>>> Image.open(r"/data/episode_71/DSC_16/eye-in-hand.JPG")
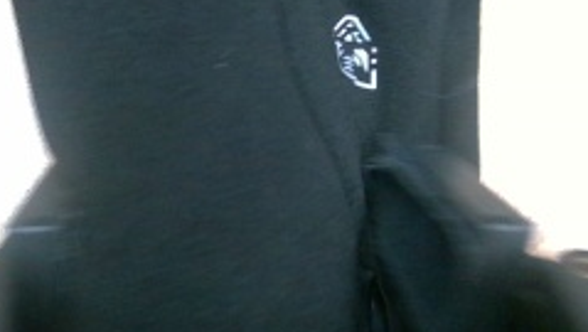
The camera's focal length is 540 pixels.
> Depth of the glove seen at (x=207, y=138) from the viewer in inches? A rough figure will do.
The depth at the glove seen at (x=207, y=138) is 6 inches.
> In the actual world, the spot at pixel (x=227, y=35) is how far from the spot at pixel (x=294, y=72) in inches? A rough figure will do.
Measured in 3D, the distance from the spot at pixel (x=227, y=35) to the spot at pixel (x=294, y=72) is 1 inch.
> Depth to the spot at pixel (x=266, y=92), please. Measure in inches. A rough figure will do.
The spot at pixel (x=266, y=92) is at a depth of 6 inches.
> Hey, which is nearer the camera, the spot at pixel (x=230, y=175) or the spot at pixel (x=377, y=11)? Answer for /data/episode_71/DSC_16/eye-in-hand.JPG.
Measured from the camera, the closer of the spot at pixel (x=230, y=175) and the spot at pixel (x=377, y=11) is the spot at pixel (x=230, y=175).
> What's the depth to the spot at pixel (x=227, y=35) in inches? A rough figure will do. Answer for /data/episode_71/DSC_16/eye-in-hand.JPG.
The range from the camera to the spot at pixel (x=227, y=35) is 6 inches.
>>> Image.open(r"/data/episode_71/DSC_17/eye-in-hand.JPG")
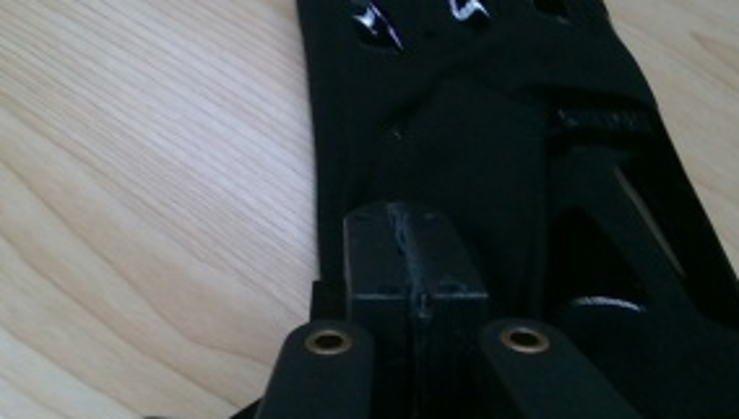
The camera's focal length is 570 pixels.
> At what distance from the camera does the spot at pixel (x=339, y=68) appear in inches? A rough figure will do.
In this image, the depth of the spot at pixel (x=339, y=68) is roughly 6 inches.
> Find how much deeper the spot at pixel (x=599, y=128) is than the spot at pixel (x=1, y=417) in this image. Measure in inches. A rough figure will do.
The difference in camera distance, the spot at pixel (x=599, y=128) minus the spot at pixel (x=1, y=417), is 1 inch.
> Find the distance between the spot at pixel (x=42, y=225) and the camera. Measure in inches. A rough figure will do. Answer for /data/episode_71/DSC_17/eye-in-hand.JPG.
The camera is separated from the spot at pixel (x=42, y=225) by 5 inches.
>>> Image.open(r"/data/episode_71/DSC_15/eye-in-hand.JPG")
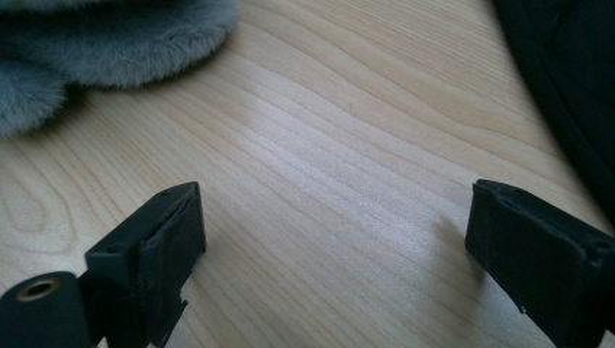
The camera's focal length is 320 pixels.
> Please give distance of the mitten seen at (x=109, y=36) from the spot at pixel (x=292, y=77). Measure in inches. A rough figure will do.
From the mitten seen at (x=109, y=36) to the spot at pixel (x=292, y=77) it is 3 inches.
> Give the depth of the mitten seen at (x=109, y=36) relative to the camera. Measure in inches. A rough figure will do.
The distance from the camera to the mitten seen at (x=109, y=36) is 5 inches.
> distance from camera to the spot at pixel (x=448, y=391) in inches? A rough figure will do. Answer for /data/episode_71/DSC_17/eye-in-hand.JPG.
The spot at pixel (x=448, y=391) appears at a camera distance of 3 inches.
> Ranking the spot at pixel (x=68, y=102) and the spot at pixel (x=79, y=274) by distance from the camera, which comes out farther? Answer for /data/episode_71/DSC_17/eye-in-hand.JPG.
Between the spot at pixel (x=68, y=102) and the spot at pixel (x=79, y=274), the one lying at greater depth is the spot at pixel (x=68, y=102).
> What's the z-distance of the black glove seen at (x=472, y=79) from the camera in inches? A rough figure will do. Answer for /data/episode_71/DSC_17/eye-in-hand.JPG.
The camera sees the black glove seen at (x=472, y=79) at a depth of 6 inches.
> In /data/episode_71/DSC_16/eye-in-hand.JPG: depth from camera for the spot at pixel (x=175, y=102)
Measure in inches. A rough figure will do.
The range from the camera to the spot at pixel (x=175, y=102) is 6 inches.
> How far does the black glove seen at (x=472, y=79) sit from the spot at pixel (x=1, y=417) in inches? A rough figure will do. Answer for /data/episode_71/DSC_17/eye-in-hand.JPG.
The distance separating the spot at pixel (x=1, y=417) and the black glove seen at (x=472, y=79) is roughly 5 inches.
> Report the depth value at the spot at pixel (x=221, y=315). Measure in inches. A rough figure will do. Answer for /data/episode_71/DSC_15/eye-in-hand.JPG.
The spot at pixel (x=221, y=315) is at a depth of 4 inches.
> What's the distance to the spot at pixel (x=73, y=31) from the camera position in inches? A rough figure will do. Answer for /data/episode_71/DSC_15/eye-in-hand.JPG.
Relative to the camera, the spot at pixel (x=73, y=31) sits at a depth of 5 inches.
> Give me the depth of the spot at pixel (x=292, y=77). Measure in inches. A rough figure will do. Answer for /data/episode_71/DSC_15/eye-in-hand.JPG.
As far as I can tell, the spot at pixel (x=292, y=77) is 5 inches from the camera.
